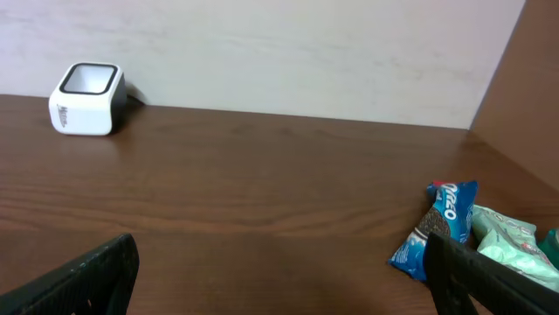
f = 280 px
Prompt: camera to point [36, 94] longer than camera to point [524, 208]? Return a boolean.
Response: true

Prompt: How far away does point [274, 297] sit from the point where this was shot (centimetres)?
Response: about 25.9cm

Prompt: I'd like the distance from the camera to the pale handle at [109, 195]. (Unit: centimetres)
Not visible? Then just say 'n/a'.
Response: n/a

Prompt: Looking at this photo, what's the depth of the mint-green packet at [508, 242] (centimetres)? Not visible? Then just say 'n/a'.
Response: about 31.1cm

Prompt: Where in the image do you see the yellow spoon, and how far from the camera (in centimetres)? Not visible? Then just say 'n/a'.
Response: n/a

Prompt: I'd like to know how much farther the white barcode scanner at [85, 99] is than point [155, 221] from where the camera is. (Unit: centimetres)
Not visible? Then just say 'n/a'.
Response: about 10.4cm

